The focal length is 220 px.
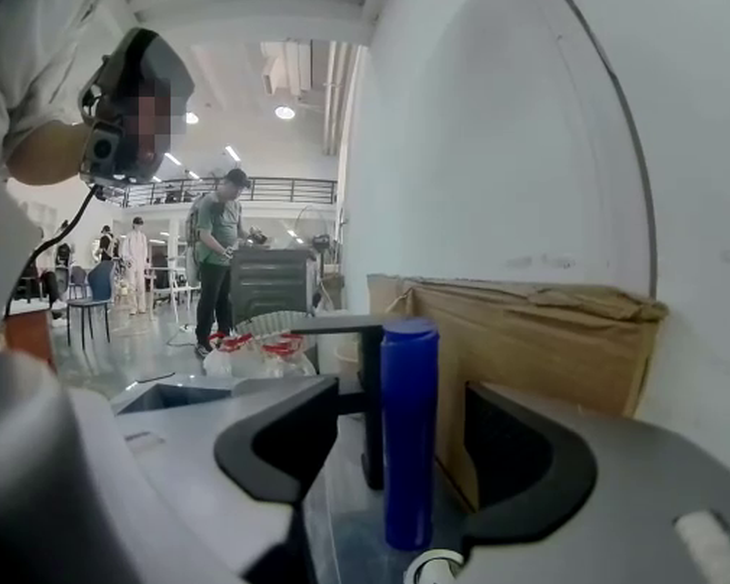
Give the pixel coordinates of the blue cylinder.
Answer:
(408, 432)

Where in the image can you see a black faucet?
(373,406)

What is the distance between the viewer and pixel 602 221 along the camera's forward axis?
0.081 metres

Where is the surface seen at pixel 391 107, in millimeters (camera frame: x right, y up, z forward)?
(66, 610, 581)

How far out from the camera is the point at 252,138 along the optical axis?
5809mm

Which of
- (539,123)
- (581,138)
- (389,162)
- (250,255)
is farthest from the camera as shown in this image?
(250,255)

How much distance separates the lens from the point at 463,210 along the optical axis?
24.0 centimetres

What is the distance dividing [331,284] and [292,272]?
2.264 ft

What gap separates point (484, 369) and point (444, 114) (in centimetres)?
36.5

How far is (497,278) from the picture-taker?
184mm

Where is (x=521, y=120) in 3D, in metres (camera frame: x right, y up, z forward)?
(0.136, 0.156, 0.132)

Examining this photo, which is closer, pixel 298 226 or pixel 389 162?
pixel 389 162

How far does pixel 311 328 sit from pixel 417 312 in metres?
0.153

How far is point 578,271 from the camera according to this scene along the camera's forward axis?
101mm

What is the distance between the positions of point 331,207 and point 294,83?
12.241ft

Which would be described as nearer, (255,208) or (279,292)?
(279,292)

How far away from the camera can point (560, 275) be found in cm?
11.5

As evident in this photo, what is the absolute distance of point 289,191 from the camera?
21.752ft

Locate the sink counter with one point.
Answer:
[356,557]

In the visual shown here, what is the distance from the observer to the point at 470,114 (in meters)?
0.204
